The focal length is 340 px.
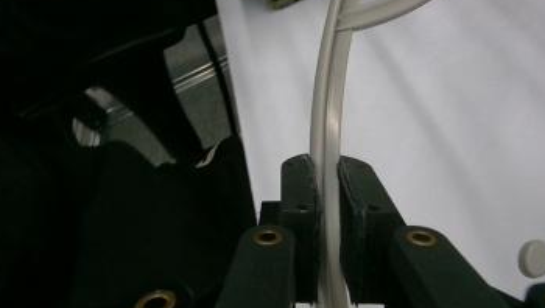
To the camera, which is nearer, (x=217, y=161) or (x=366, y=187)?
(x=366, y=187)

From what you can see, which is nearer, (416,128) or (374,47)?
(416,128)

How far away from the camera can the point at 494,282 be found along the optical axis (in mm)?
167

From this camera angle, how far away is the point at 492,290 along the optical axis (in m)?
0.054

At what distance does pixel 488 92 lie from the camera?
0.225 metres

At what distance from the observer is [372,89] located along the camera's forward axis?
26.5cm

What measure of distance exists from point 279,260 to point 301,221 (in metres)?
0.016

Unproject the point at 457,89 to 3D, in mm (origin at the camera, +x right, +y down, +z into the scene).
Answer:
(132, -47, 235)

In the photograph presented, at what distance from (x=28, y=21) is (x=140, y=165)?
0.192 meters

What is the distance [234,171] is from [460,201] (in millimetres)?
269

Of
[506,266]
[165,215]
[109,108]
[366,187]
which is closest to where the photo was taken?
[366,187]

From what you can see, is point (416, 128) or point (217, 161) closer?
point (416, 128)

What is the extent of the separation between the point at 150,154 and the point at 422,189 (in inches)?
50.37

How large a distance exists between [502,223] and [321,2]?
0.885ft

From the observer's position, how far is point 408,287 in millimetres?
60

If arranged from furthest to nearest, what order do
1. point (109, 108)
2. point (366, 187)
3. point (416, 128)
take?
point (109, 108)
point (416, 128)
point (366, 187)

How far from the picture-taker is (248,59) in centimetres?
34.5

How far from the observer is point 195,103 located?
1444 millimetres

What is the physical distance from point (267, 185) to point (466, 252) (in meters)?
0.138

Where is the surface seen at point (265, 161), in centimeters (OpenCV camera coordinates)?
(-0.5, 0.6, 26.8)

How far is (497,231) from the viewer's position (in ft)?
0.585

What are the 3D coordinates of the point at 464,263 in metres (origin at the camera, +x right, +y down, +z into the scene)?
(0.036, 0.021, 0.060)

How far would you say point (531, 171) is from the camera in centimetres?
18.7
